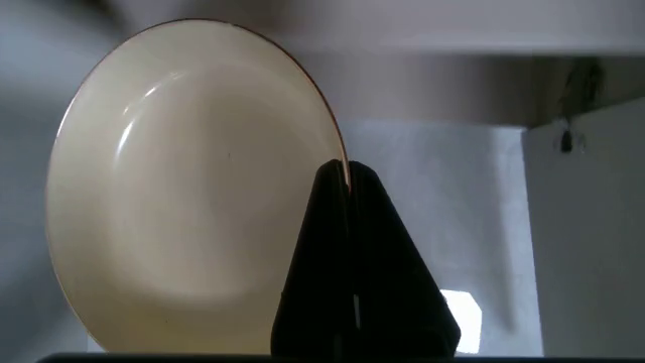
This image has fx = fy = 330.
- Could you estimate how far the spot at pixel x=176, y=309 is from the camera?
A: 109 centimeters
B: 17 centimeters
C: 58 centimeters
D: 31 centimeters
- B
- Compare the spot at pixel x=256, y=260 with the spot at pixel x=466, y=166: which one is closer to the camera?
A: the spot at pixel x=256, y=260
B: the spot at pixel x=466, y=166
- A
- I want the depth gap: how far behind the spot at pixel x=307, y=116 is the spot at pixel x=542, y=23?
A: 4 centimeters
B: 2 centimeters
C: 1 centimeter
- A
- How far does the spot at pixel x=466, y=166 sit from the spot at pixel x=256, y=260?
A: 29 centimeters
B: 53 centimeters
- B
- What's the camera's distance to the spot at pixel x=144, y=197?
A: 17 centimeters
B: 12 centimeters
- A
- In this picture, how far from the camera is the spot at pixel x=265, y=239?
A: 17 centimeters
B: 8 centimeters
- A
